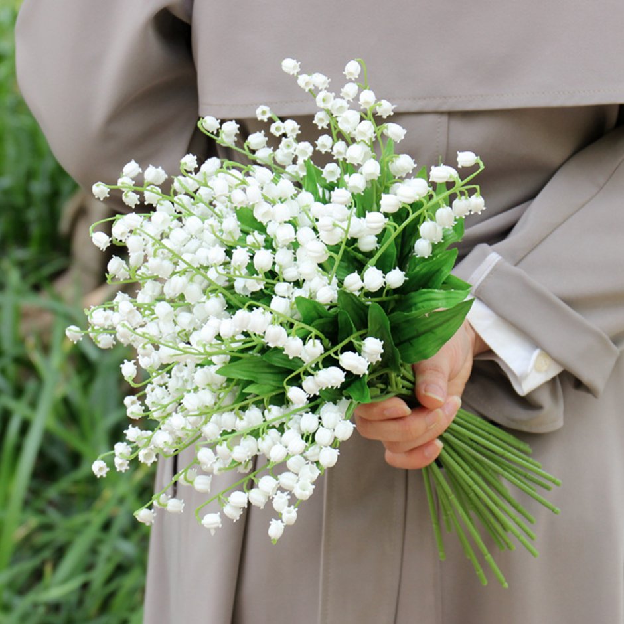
What does the green leaf at [425, 330] measure across in inches?
Answer:
My estimate is 1.1 inches.
Does the bouquet of lily of the valley stretch wider than 8 inches? True or false?
Answer:
true
What's the length of the vector from the bouquet of lily of the valley at [298, 314] to the green leaf at [425, 330] in inches?
Answer:
Estimated: 3.2 inches.
The white shirt cuff and the bouquet of lily of the valley: which is further from the camera?
Answer:
The more distant is the white shirt cuff.
What's the depth of the green leaf at [425, 330] in this frame in inches?
Answer:
Close to 31.4 inches.
